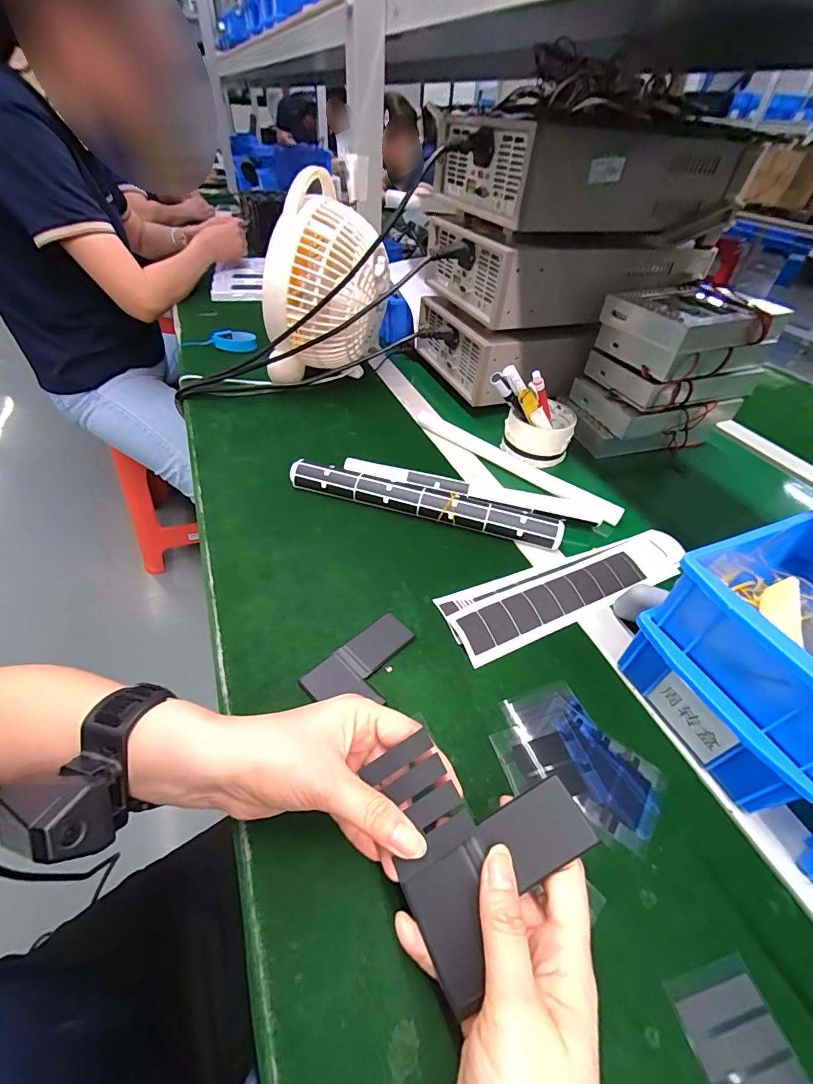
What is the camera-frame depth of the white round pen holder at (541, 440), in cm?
57.7
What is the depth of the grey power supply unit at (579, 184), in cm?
56.6
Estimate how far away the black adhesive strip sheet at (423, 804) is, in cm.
23.6
